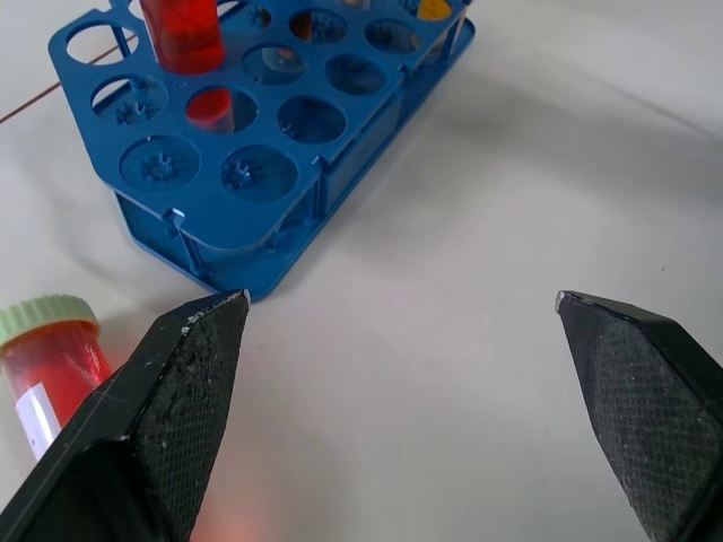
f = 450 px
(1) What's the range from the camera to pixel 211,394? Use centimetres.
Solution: approx. 7.7 centimetres
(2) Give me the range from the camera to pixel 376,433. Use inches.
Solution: approx. 6.7 inches
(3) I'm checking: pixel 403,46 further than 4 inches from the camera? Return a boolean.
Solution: true
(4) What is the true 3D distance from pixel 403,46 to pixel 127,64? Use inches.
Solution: approx. 4.9 inches
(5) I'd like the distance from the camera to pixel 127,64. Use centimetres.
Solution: approx. 18.2 centimetres
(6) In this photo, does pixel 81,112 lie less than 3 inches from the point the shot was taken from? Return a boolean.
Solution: false
